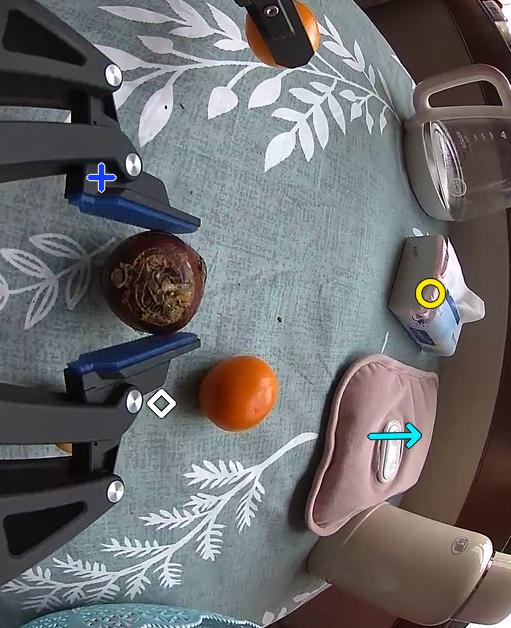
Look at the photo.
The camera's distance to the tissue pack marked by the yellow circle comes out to 25.6 cm.
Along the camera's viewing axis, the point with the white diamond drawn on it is 14.8 cm out.
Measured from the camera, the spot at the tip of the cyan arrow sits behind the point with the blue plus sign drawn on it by 21.3 cm.
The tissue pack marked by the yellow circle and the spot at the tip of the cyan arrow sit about 15.4 cm from each other.
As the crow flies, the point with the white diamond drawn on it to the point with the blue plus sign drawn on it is 11.5 cm.
